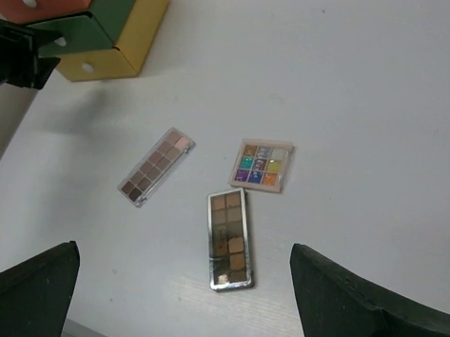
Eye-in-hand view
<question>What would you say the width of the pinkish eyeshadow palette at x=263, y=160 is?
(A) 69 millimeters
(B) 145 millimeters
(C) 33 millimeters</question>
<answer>A</answer>
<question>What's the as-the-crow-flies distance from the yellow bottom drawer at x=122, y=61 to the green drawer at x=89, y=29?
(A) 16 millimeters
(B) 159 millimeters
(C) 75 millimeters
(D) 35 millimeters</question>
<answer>C</answer>
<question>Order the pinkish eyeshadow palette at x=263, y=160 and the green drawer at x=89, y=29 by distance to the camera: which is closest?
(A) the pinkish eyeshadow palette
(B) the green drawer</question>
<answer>A</answer>
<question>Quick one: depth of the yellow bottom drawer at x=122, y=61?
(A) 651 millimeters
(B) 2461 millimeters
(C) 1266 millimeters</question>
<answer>A</answer>
